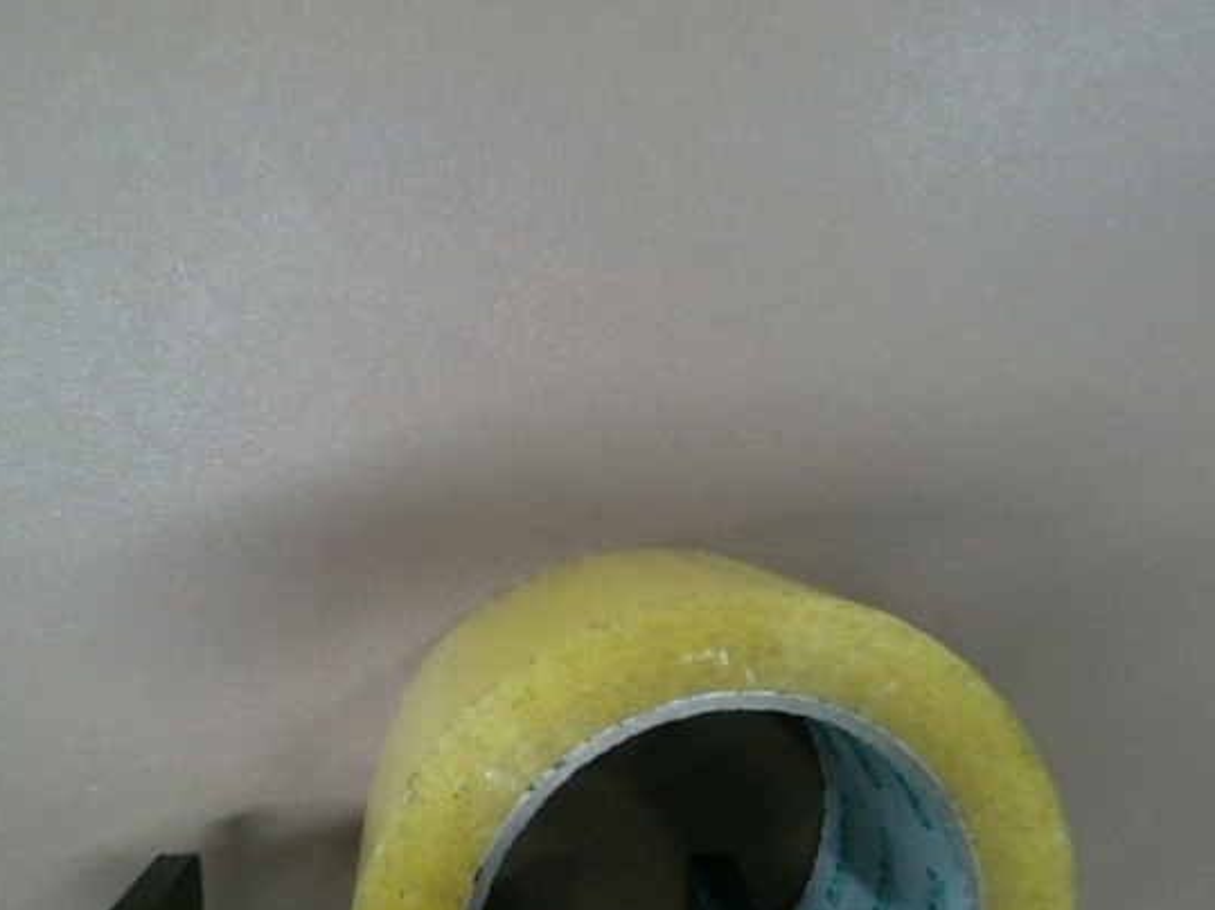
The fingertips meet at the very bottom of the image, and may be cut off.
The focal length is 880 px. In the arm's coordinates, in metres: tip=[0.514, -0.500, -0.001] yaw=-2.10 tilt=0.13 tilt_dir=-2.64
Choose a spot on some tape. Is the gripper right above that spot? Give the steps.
Tape: at (936, 893)
Spot straight below the gripper: (445, 878)
Gap right in the picture: about 0.076 m
Gap up in the picture: about 0.011 m
Picture right, in the arm's axes = (cos(yaw), sin(yaw)) = (cos(-2.10), sin(-2.10)) = (-0.505, -0.863)
Picture up, in the arm's axes = (-sin(yaw), cos(yaw)) = (0.863, -0.505)
Move = gap right * picture right + gap up * picture up = 0.076 * (-0.505, -0.863) + 0.011 * (0.863, -0.505) = (-0.029, -0.071) m
New position = tip + move = (0.514, -0.500) + (-0.029, -0.071) = (0.485, -0.571) m
Distance to move = sqrt((-0.029)^2 + (-0.071)^2) = 0.077 m
Lined up (within 0.02 m)? 0.077 >= 0.02, so no
